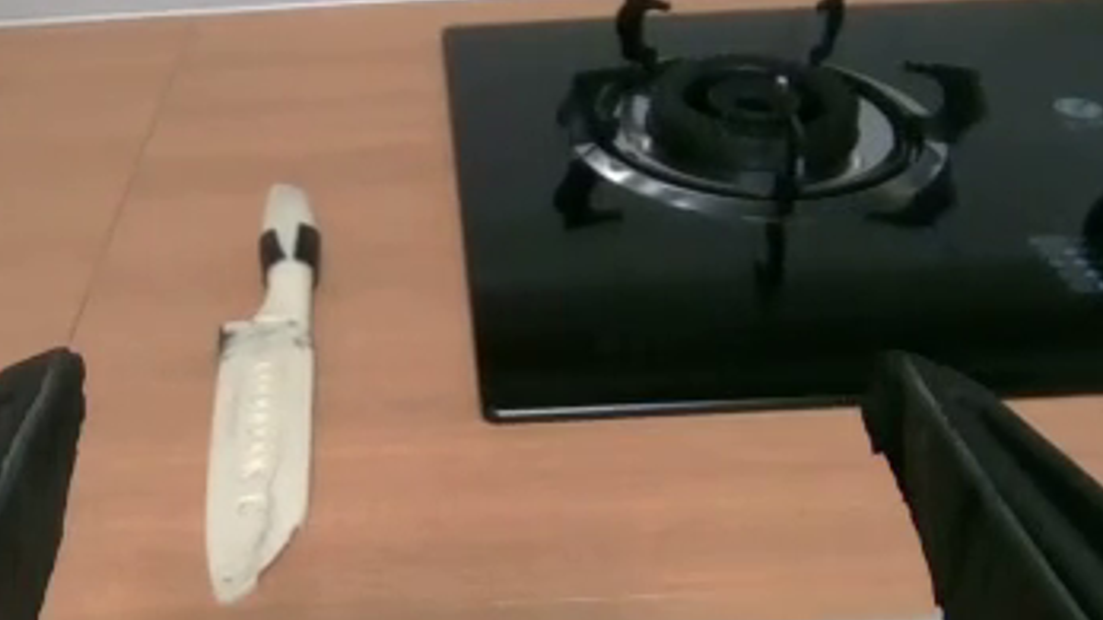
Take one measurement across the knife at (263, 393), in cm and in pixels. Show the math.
Real size ≈ 4.2 cm
Edges: (218, 392), (313, 396)
Size in pixels = √((313 - 218)² + (396 - 392)²) = 95 px
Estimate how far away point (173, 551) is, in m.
0.390
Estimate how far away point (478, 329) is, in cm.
48.1
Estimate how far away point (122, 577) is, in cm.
38.4
